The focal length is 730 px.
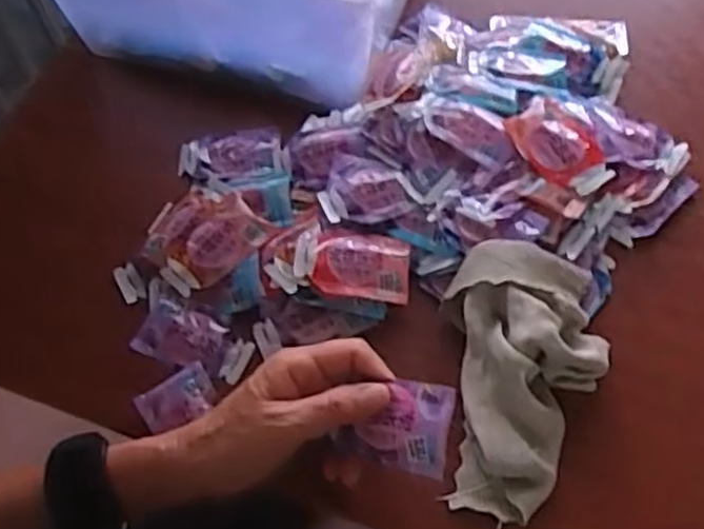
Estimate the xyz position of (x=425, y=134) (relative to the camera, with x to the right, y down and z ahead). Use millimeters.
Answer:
(54, -95, 535)

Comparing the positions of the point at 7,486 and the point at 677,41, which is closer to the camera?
the point at 7,486

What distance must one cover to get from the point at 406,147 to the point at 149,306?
0.216 meters

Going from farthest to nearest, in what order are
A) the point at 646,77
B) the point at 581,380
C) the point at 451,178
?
the point at 646,77 → the point at 451,178 → the point at 581,380

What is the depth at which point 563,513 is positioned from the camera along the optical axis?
16.87 inches

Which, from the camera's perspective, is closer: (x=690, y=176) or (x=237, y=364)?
(x=237, y=364)

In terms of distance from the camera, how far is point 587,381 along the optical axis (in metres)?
0.463

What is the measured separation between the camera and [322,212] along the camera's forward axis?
51.6cm

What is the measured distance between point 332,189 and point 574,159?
0.567 feet

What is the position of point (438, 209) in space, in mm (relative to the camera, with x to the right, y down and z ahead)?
(61, -39, 516)

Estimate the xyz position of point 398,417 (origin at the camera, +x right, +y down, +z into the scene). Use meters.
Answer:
(0.026, 0.085, 0.404)

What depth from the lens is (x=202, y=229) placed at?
0.518 meters

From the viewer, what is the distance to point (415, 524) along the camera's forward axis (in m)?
0.428

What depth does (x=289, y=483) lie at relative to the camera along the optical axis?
0.434 metres

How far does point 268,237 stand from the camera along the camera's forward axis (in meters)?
0.515

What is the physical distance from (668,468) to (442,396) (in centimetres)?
15.7

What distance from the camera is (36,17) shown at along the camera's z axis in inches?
35.59

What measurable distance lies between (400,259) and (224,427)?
172mm

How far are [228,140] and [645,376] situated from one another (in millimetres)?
349

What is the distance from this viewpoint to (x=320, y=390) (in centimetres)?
41.3

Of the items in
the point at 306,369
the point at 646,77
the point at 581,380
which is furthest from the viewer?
the point at 646,77

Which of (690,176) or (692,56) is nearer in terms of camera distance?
(690,176)

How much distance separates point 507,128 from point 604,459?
9.43 inches
